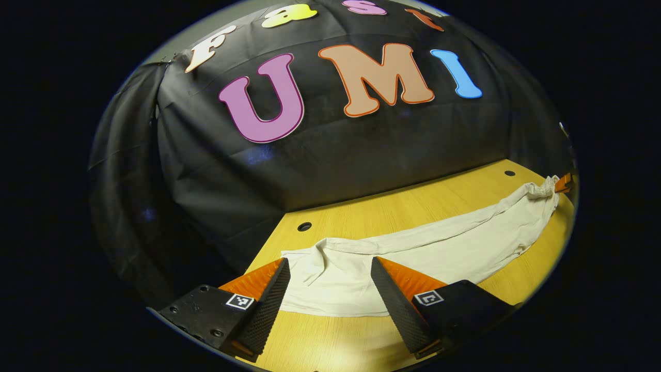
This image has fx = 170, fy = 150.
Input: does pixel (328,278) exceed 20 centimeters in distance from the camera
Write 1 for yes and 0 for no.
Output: 1
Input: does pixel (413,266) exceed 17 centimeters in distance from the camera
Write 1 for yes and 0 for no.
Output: 1
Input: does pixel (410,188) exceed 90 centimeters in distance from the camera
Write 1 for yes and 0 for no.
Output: 0
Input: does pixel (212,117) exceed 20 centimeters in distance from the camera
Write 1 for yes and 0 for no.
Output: 1
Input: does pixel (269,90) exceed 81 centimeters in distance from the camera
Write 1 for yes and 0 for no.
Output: 0
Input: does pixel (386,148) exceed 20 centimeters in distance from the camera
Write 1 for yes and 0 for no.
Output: 1
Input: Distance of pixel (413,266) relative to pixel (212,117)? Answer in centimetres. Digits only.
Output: 79.2
